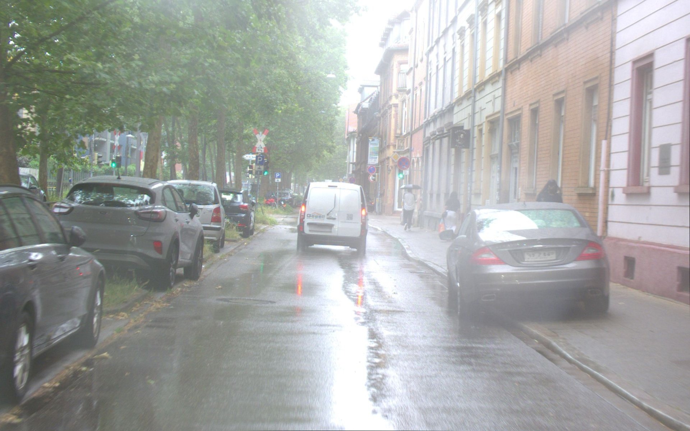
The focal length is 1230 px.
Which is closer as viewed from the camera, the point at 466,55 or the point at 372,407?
the point at 372,407

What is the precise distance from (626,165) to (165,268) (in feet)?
26.2

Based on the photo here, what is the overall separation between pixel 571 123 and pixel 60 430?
64.3ft

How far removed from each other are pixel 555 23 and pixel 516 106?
17.2ft

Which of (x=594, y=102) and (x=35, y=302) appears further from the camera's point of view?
(x=594, y=102)

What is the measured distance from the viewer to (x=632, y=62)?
20.0 meters

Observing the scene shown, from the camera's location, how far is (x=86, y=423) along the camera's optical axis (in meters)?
7.85

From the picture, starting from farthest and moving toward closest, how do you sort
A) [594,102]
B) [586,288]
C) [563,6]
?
[563,6] → [594,102] → [586,288]

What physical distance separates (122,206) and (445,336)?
5336mm

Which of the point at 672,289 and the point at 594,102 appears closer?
the point at 672,289

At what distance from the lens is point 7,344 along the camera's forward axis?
744 cm

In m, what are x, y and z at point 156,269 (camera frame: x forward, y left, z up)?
(16.48, 2.49, -0.77)

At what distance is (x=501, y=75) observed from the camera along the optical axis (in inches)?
1351

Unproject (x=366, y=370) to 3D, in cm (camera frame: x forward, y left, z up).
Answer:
(1054, -21, -136)

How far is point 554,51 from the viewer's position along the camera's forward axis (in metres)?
26.9

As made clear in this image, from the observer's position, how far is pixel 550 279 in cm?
1416

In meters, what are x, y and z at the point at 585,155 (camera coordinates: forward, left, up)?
(23.36, -4.60, 1.05)

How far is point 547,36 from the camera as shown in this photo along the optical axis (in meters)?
28.5

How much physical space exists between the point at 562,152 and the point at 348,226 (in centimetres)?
653

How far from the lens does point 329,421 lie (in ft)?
27.0

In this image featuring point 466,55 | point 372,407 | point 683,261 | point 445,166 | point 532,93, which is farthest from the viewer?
point 445,166

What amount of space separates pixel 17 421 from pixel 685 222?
444 inches

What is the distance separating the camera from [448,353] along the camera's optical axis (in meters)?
11.8
